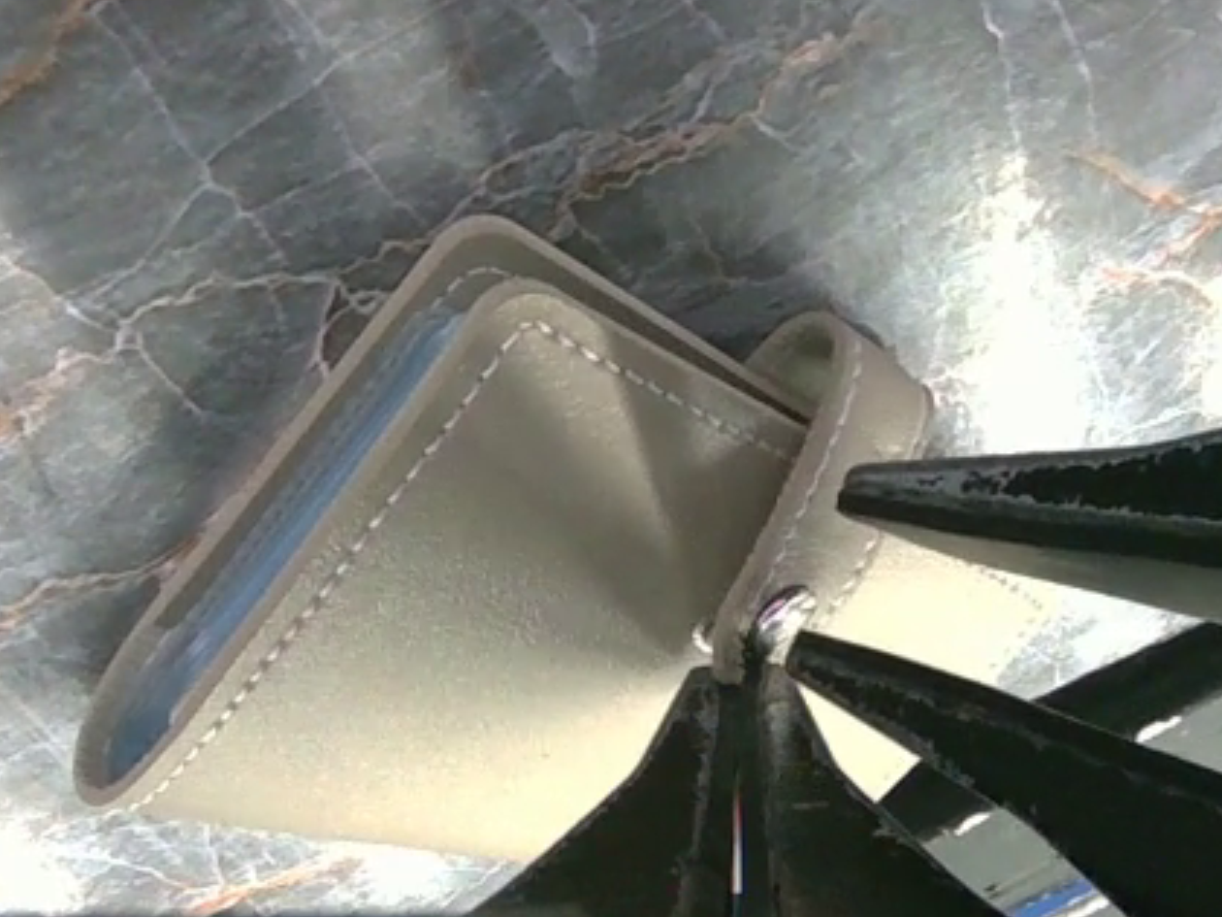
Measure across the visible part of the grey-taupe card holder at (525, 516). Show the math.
True size ≈ 9.2 cm
Edge pixels: (96, 695), (910, 379)
Apparent size = √((910 − 96)² + (695 − 379)²) = 873 px
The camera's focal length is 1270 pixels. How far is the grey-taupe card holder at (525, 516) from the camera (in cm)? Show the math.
Distance = focal length × true size / apparent size = 1270 × 9.2 / 873 = 13.4 cm
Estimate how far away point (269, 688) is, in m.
0.119
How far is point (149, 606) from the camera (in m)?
0.135
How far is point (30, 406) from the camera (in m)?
0.114
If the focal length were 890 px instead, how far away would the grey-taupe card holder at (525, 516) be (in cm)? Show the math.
Distance = focal length × true size / apparent size = 890 × 9.2 / 873 = 9.4 cm
